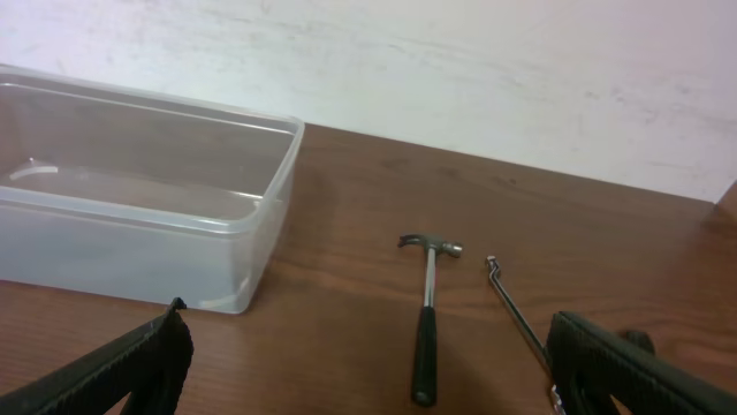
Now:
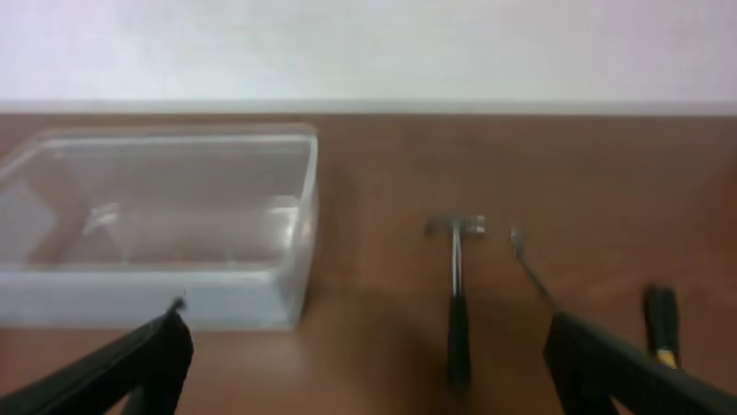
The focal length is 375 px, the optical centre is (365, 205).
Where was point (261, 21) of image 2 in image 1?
[267, 18]
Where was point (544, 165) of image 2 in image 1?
[519, 206]
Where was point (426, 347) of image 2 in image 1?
[388, 355]
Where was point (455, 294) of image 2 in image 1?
[426, 304]
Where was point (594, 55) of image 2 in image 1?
[572, 117]
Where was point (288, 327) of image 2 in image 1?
[234, 312]
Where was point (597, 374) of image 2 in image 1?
on the gripper
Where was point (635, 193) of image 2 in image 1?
[603, 243]
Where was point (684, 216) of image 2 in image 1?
[649, 270]
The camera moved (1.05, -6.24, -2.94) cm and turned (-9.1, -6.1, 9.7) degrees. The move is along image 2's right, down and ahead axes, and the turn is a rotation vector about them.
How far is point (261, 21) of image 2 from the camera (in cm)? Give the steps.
Match in image 1: (267, 18)
Lens distortion: small
Without the rotation = (267, 18) rotated by (9.1, 6.1, -9.7) degrees = (264, -39)
Parallax in y = -39 - 21 = -60 px
Pixels from centre = -39 - 205 = -244 px
Depth = (focal length × move down - pixels from centre × move ahead) / parallax = (375 × (-6.24) - (-244) × (-2.94)) / (-60) = (-2340 - 717.36) / (-60) = -3057.36 / (-60) = 51.0 cm
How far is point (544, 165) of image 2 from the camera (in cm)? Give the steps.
Match in image 1: (519, 206)
Lens distortion: small
Without the rotation = (519, 206) rotated by (9.1, 6.1, -9.7) degrees = (564, 113)
Parallax in y = 113 - 165 = -52 px
Pixels from centre = 113 - 205 = -92 px
Depth = (focal length × move down - pixels from centre × move ahead) / parallax = (375 × (-6.24) - (-92) × (-2.94)) / (-52) = (-2340 - 270.48) / (-52) = -2610.48 / (-52) = 50.2 cm
